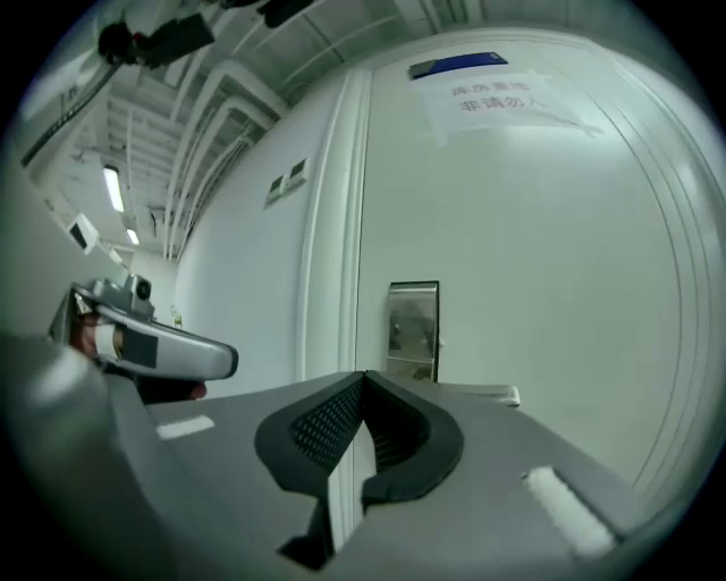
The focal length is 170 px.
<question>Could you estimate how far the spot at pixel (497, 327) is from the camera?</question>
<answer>Approximately 17.0 cm</answer>
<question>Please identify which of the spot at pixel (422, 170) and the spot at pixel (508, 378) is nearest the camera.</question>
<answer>The spot at pixel (508, 378)</answer>
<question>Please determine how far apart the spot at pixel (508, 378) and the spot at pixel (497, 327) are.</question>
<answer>Approximately 6.4 cm</answer>
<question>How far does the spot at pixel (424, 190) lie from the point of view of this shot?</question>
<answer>Approximately 24.0 cm</answer>
